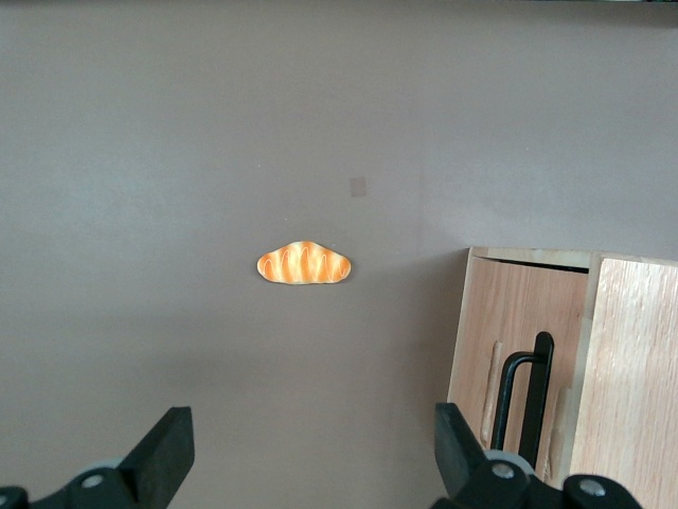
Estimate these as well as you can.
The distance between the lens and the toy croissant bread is 591 mm.
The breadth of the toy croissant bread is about 60 mm.
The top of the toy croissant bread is 38 mm above the work surface.
